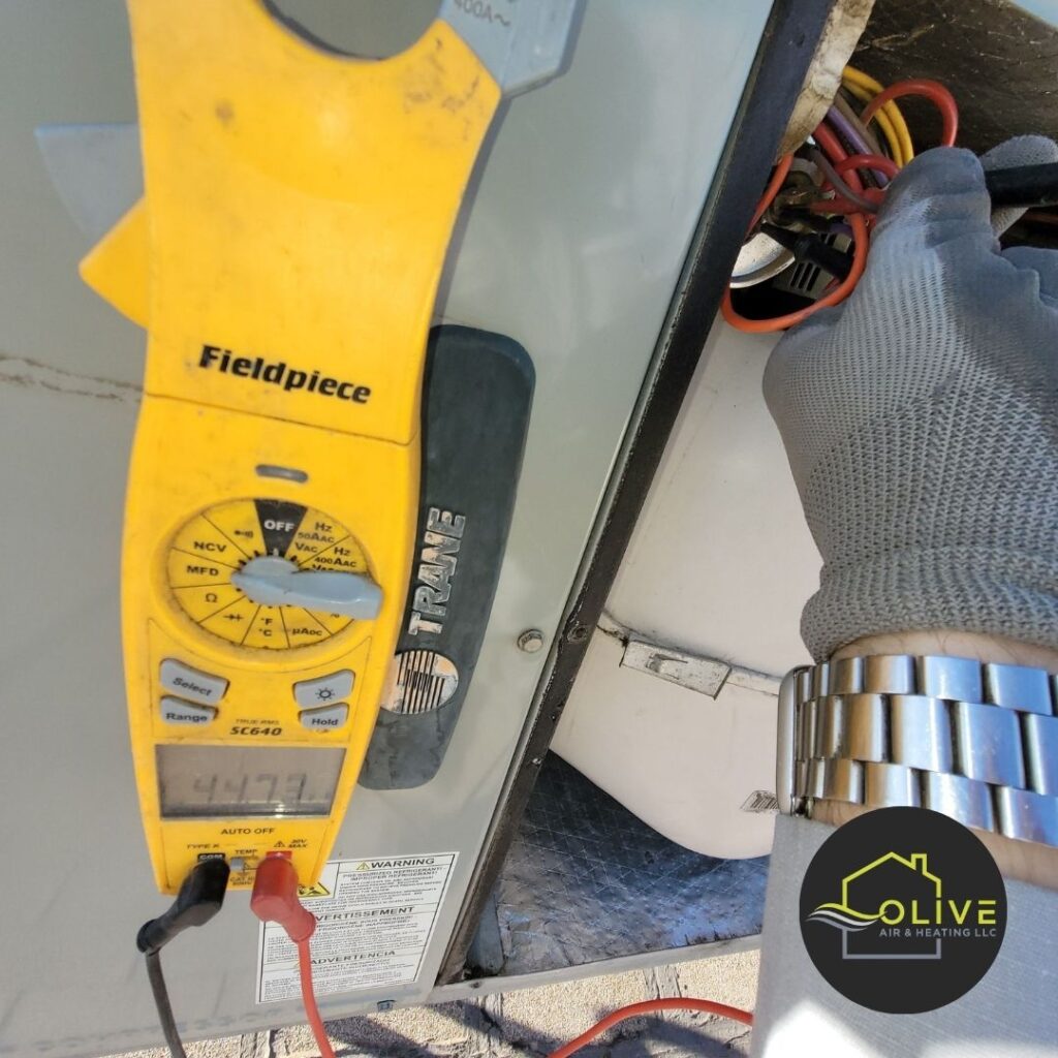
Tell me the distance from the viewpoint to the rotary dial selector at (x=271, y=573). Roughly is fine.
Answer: approximately 22 cm
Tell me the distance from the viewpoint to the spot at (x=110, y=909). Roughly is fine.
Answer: approximately 32 cm
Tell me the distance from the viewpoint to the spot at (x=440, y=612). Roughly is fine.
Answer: approximately 27 cm
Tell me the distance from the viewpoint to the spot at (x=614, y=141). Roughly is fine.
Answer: approximately 22 cm
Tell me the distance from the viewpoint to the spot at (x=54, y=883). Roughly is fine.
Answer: approximately 30 cm
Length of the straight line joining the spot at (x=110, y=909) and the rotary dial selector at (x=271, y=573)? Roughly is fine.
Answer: approximately 17 cm
